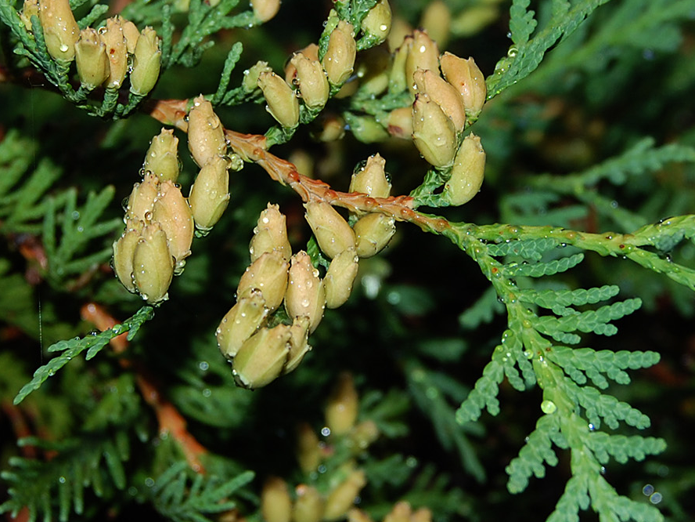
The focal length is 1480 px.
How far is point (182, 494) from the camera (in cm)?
21.9
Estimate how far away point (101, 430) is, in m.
0.229
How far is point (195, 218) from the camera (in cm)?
19.8
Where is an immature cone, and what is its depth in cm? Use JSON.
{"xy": [152, 264], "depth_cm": 19.1}
